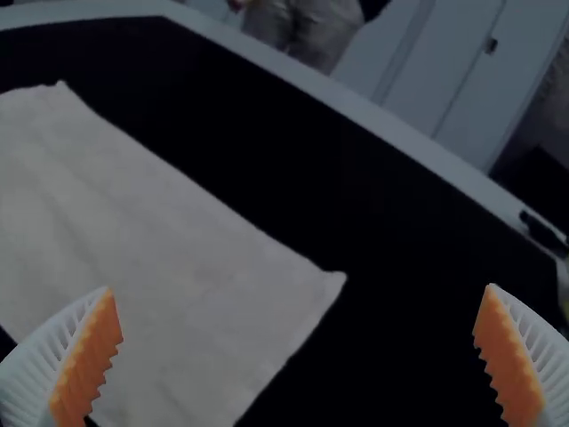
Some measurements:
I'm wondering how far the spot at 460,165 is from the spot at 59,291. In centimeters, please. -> 91.8
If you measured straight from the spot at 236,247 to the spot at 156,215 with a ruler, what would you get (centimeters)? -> 7.8
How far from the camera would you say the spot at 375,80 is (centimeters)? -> 358.3
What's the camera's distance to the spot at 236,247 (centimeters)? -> 44.1
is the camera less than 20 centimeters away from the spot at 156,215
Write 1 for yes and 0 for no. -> 0
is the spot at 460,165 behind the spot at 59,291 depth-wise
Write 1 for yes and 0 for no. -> 1
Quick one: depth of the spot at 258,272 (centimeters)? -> 42.6
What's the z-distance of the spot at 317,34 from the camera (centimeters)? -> 143.3
